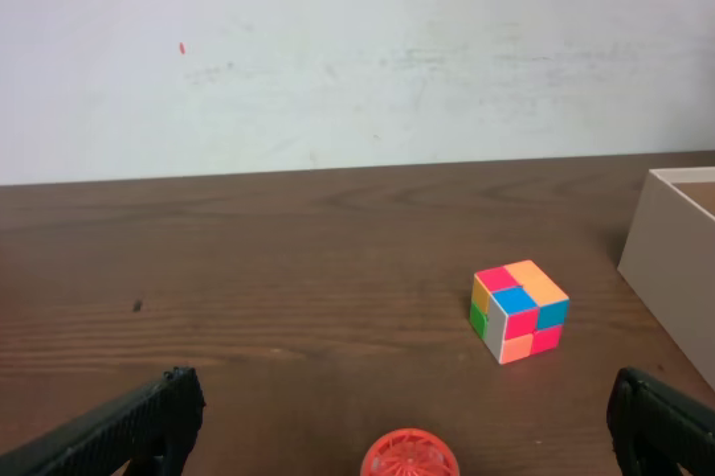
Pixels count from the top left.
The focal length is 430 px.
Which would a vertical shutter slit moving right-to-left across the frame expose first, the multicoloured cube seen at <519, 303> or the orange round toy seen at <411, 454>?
The multicoloured cube
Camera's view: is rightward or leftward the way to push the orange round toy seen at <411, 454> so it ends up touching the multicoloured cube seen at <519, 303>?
Rightward
